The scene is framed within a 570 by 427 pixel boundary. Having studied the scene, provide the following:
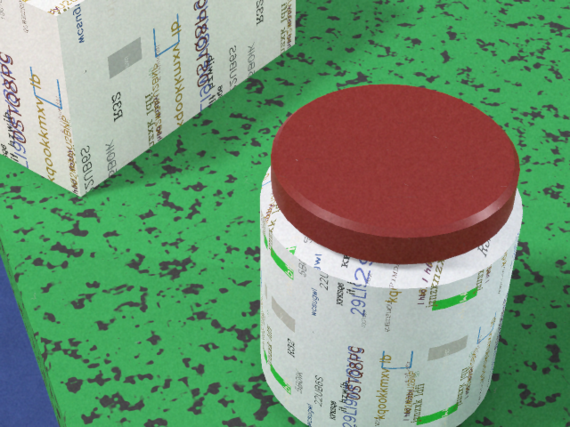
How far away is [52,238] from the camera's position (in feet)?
1.625

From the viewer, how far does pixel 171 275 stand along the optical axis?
479mm

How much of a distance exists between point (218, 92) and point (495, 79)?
0.144 meters

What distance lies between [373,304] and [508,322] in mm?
119

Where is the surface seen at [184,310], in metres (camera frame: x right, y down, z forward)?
(-0.041, 0.039, 0.463)

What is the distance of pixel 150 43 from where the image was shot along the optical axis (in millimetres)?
512

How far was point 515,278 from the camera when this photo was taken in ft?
1.574

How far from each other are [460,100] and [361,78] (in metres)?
0.199

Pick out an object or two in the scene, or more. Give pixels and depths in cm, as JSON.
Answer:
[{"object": "jar", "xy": [386, 257], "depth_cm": 35.1}]

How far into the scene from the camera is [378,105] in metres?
0.394

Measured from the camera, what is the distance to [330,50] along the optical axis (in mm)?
613

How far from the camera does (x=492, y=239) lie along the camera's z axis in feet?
1.200

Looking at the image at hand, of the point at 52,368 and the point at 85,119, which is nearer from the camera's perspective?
the point at 52,368

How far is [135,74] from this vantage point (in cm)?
51.2

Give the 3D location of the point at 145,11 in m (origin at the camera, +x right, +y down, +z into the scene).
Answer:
(-0.061, -0.088, 0.500)

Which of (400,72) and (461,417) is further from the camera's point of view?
(400,72)

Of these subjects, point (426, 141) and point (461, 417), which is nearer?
point (426, 141)

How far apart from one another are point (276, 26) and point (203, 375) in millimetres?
224
